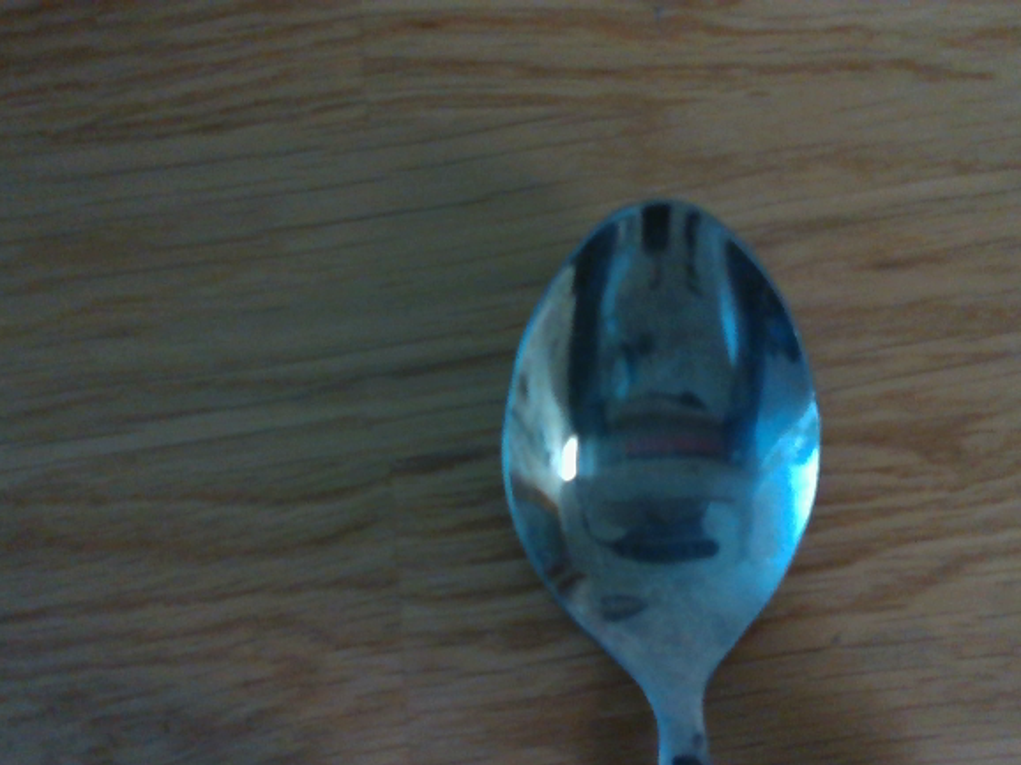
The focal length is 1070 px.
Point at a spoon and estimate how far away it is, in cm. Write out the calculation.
Pixel: (661, 431)
Edges: (507, 494), (795, 547)
Size in pixels = sqrt((795 - 507)^2 + (547 - 494)^2) = 293 px
Actual size: about 3.5 cm
Depth = focal length * actual size / size in pixels = 1070 * 3.5 / 293 = 12.8 cm
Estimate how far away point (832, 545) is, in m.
0.147
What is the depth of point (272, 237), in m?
0.151
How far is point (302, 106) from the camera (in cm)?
15.4
